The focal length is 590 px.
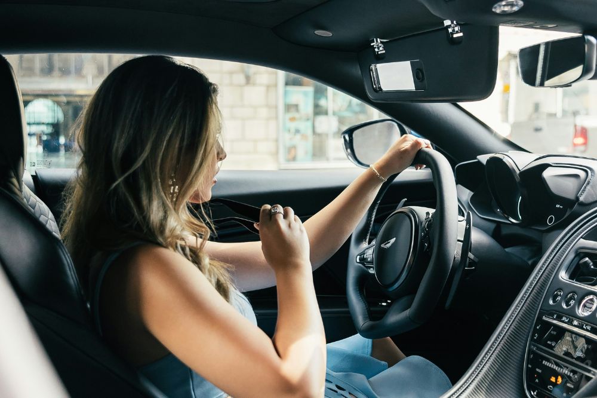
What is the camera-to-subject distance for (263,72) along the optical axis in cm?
231

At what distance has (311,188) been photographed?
8.17ft

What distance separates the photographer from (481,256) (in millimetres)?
1602

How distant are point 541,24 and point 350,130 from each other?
1.18 metres

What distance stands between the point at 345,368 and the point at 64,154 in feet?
3.88

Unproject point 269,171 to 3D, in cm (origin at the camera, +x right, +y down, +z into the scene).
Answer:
(-13, -12, 258)

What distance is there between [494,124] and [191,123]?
4.13ft

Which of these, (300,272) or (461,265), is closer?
(300,272)

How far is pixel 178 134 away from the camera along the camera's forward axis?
3.53 ft

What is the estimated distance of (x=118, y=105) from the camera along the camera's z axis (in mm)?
1073

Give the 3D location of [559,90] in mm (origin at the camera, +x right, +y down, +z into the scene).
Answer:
(2142, -891, 4891)

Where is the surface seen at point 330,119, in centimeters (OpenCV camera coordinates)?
(18, -45, 337)

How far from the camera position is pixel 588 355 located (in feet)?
3.97

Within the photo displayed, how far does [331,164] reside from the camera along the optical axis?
9.27 ft

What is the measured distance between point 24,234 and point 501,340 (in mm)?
1077

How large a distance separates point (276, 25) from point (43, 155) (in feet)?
2.94

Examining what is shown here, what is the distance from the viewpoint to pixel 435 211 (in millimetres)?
1407

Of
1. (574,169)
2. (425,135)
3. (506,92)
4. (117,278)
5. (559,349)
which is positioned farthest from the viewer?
(506,92)

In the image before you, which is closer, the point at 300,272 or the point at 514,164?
the point at 300,272

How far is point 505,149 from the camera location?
196 centimetres

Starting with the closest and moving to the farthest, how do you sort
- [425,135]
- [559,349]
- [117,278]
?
1. [117,278]
2. [559,349]
3. [425,135]

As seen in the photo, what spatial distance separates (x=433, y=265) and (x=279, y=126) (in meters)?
2.97

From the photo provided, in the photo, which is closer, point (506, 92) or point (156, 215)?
point (156, 215)
